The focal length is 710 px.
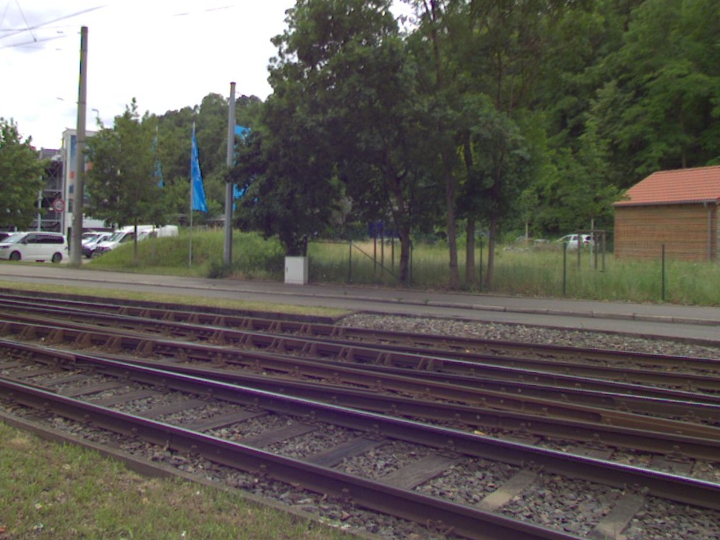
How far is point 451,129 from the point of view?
22.6 meters

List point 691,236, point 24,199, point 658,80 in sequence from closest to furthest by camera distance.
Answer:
1. point 691,236
2. point 24,199
3. point 658,80

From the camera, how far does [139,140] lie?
1214 inches

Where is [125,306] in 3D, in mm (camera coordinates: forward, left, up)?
(15326, 5183, -801)

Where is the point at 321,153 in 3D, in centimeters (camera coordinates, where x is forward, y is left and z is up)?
(2297, 126, 368)

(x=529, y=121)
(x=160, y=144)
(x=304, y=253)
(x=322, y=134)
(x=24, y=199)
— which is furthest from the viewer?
(x=24, y=199)

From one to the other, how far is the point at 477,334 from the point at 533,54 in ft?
40.1

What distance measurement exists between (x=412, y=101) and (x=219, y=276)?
10972 mm

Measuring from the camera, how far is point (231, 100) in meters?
27.9

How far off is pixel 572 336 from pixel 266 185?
635 inches

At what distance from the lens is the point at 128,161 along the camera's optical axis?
3342 centimetres

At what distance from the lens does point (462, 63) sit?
2364 centimetres

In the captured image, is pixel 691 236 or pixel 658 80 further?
pixel 658 80

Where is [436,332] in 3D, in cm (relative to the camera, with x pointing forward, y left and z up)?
(1287, -127, -104)

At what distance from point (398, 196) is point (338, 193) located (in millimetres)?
2250

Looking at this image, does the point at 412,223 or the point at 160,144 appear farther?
the point at 160,144

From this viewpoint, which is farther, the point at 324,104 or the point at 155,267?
the point at 155,267

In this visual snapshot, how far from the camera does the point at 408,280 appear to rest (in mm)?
24805

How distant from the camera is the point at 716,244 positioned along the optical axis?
109ft

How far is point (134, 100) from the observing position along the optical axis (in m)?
31.5

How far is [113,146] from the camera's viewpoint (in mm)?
31575

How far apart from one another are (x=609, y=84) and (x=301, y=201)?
3895cm

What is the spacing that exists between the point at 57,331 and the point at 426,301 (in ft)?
38.5
